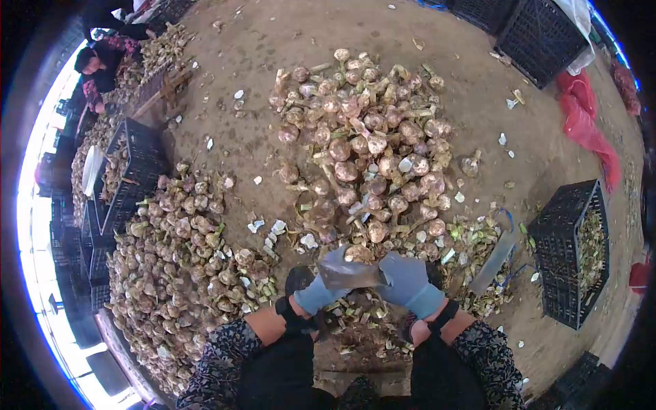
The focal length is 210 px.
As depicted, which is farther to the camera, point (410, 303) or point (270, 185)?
point (270, 185)

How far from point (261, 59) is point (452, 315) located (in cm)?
97.8

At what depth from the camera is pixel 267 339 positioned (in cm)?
27.8

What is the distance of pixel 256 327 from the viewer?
27.5 cm

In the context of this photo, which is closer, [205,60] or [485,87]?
[485,87]

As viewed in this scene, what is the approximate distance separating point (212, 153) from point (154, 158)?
0.330 metres

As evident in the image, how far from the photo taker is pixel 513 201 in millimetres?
522

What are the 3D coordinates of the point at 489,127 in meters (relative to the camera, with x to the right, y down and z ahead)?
(0.523, -0.257, 0.554)

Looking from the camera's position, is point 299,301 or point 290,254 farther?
point 290,254

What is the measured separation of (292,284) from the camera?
1.743 feet

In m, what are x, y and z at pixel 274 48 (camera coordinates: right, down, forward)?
(-0.252, -0.614, 0.649)

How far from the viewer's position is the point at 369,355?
0.530 metres

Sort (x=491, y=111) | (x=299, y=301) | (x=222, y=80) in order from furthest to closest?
(x=222, y=80), (x=491, y=111), (x=299, y=301)

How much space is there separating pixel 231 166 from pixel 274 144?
16.8 centimetres

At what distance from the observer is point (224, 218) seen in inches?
24.26

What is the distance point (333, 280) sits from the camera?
287 mm

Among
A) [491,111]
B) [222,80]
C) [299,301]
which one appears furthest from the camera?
[222,80]

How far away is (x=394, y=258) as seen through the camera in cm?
35.5

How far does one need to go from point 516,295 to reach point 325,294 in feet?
2.339

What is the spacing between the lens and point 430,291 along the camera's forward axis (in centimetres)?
33.0

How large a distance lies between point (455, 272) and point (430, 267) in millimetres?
95

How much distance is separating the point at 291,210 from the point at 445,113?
22.18 inches

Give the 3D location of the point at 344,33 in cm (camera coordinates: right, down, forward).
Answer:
(2.5, -66.6, 63.6)
